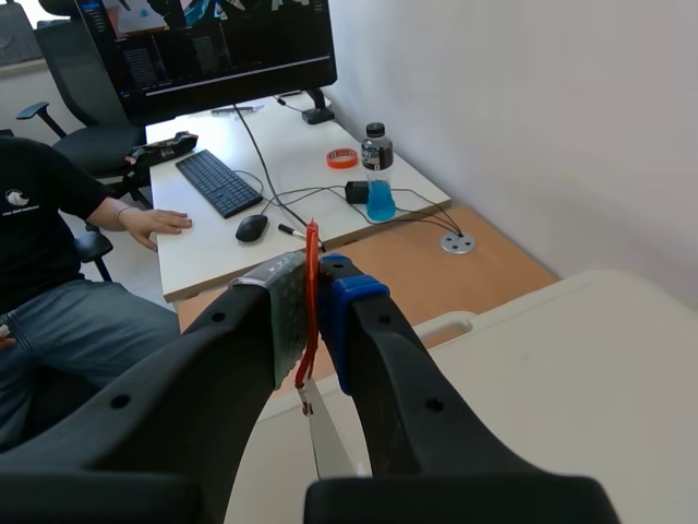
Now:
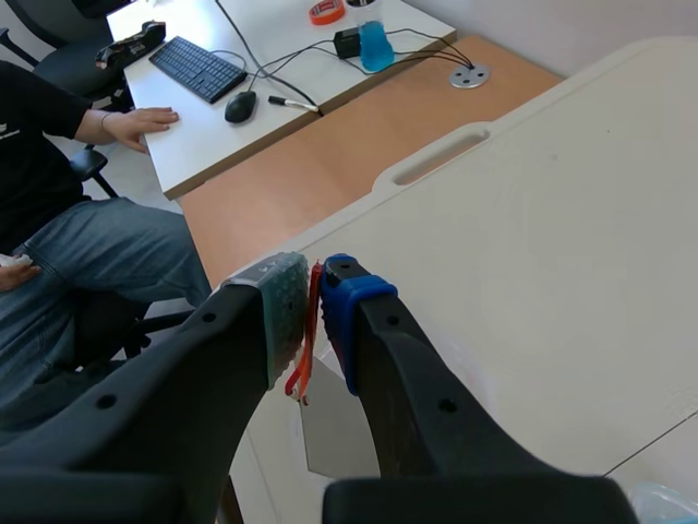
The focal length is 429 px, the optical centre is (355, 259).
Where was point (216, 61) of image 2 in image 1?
[237, 181]
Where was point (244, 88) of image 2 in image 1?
[258, 211]
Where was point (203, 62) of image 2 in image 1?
[225, 179]
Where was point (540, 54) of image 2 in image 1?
[519, 236]
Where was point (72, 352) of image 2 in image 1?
[19, 434]
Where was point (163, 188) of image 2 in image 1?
[164, 290]
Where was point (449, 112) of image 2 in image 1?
[437, 273]
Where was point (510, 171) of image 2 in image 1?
[487, 365]
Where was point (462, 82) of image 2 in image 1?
[452, 247]
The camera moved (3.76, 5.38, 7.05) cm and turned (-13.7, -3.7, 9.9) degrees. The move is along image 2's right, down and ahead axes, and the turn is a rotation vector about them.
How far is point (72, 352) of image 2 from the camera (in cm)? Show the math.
In image 1: (19, 434)
Lens distortion: small
Corrected for the turn = (19, 434) rotated by (13.7, 3.7, -9.9) degrees = (106, 364)
Shift in x = 106 − 72 = 34 px
Pixels from centre = 106 − 355 = -249 px
Depth = (focal length × move right − pixels from centre × move ahead) / shift = (429 × 3.76 − (-249) × 7.05) / 34 = (1613.04 − (-1755.45)) / 34 = 3368.49 / 34 = 99.1 cm
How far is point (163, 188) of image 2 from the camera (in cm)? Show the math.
In image 1: (164, 290)
Lens distortion: small
Corrected for the turn = (164, 290) rotated by (13.7, 3.7, -9.9) degrees = (195, 217)
Shift in x = 195 − 163 = 32 px
Pixels from centre = 195 − 355 = -160 px
Depth = (focal length × move right − pixels from centre × move ahead) / shift = (429 × 3.76 − (-160) × 7.05) / 32 = (1613.04 − (-1128)) / 32 = 2741.04 / 32 = 85.7 cm
